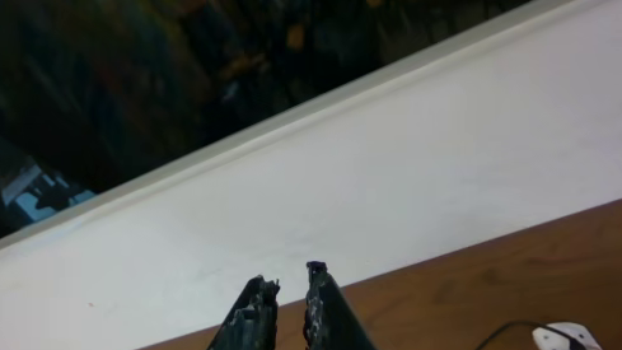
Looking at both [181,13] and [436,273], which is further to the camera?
[436,273]

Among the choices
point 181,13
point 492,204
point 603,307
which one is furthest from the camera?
point 492,204

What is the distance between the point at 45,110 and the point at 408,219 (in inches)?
28.55

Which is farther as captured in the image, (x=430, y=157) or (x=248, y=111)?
(x=248, y=111)

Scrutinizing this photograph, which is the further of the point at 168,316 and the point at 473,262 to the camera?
the point at 168,316

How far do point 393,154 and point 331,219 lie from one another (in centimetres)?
16.8

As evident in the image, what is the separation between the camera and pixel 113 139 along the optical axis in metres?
0.810

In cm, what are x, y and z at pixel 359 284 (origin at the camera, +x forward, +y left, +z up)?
(85.1, -9.6, -22.0)

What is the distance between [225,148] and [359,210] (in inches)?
10.49

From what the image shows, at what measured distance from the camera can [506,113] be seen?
676mm

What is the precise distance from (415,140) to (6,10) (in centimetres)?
74.2

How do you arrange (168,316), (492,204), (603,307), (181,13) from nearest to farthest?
(603,307) → (181,13) → (492,204) → (168,316)

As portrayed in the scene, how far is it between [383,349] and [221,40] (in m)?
0.612

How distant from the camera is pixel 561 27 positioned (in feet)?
1.994

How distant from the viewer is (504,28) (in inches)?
24.12

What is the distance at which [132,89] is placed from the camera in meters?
0.768

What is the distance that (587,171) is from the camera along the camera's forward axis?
73.1 cm

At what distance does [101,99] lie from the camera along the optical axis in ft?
2.524

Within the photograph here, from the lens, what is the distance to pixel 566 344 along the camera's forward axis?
56.4cm

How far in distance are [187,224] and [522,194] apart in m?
0.608

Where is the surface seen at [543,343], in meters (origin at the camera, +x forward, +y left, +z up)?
(0.589, -0.314, -0.227)

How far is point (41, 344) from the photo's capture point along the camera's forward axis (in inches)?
37.35

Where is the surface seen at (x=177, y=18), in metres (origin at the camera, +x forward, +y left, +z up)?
(0.715, 0.240, 0.281)
